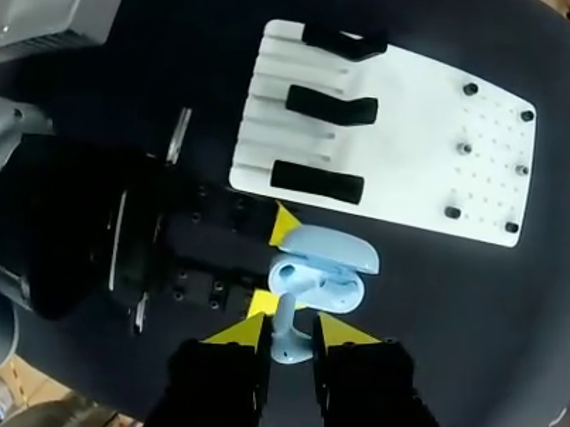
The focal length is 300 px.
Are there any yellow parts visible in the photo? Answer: Yes, there are.
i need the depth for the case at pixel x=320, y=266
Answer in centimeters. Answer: 14.4 cm.
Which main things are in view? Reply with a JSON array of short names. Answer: ["white board", "open light blue earbud case", "light blue earbud", "black and yellow grippers", "dark tabletop"]
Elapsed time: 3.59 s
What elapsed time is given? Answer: The elapsed time given is 3.59 s.
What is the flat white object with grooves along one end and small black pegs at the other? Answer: It is a white board or plate with black pieces attached to it.
